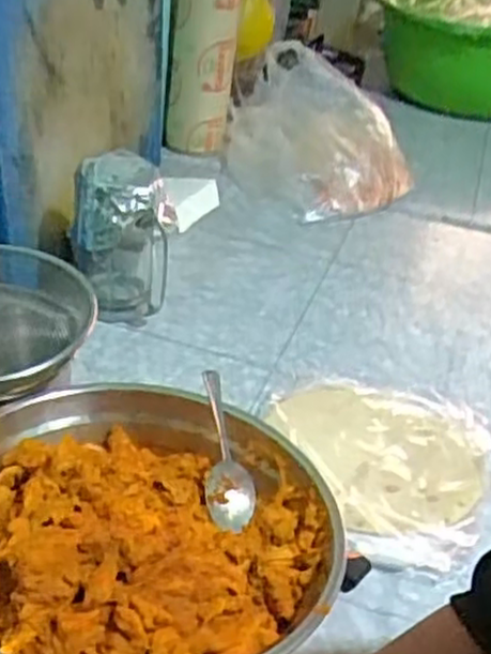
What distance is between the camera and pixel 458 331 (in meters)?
0.94

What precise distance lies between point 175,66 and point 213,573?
912 millimetres

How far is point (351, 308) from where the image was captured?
0.96 meters

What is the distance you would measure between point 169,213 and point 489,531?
1.503ft

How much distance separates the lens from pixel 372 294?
1.00 meters

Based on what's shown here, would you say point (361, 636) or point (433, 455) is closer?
point (361, 636)

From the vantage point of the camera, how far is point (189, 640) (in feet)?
1.49

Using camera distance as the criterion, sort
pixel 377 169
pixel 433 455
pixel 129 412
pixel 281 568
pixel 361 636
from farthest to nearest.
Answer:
pixel 377 169, pixel 433 455, pixel 129 412, pixel 361 636, pixel 281 568

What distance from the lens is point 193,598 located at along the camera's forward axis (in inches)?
18.22

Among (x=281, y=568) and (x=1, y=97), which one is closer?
(x=281, y=568)

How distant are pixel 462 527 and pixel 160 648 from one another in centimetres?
31.1

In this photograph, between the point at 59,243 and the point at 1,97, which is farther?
the point at 59,243

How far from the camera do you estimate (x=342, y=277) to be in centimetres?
102.2

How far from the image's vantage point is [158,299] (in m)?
0.84

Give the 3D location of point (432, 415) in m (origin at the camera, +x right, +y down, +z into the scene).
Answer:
(0.175, 0.088, 0.765)

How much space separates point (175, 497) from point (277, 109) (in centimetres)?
87.2

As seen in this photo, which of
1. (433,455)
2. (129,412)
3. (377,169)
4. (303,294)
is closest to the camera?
(129,412)

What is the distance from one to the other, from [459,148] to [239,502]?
110.0 cm

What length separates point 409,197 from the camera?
4.073ft

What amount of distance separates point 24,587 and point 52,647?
0.04m

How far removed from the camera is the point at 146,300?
2.888ft

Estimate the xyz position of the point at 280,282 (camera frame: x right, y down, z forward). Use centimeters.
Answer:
(3.9, -4.9, 99.1)

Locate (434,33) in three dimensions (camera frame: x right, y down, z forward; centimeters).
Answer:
(29.9, -46.5, 145.0)
